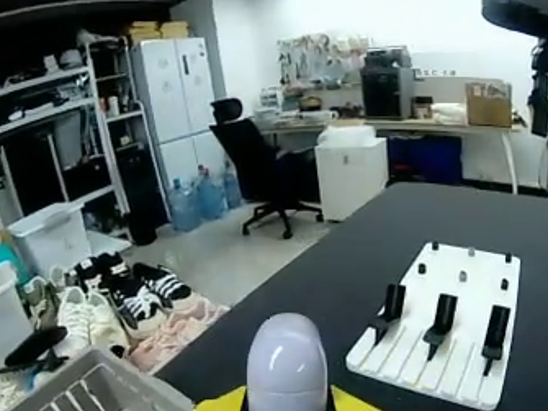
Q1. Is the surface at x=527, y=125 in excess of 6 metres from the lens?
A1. no

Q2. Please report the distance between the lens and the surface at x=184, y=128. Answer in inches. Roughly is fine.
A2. Roughly 134 inches.

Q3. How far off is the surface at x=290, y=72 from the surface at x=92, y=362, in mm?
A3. Roughly 3944 millimetres.

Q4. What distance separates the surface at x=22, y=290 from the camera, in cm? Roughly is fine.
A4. Roughly 89 centimetres.

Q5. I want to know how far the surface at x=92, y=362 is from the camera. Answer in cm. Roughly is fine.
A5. Looks like 28 centimetres.

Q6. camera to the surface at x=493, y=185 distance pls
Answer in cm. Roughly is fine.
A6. Somewhere near 278 centimetres.

